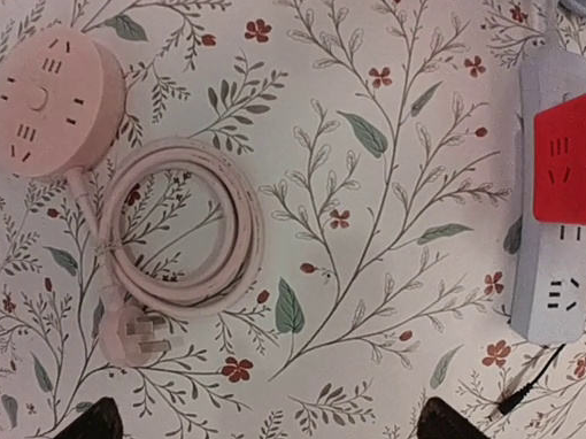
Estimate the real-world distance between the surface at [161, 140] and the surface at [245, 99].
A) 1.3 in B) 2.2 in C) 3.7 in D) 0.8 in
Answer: B) 2.2 in
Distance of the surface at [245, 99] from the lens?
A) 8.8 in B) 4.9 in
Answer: A) 8.8 in
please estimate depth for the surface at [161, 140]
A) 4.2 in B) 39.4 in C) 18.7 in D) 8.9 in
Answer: D) 8.9 in
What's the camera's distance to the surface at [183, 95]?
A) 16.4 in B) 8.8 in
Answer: B) 8.8 in
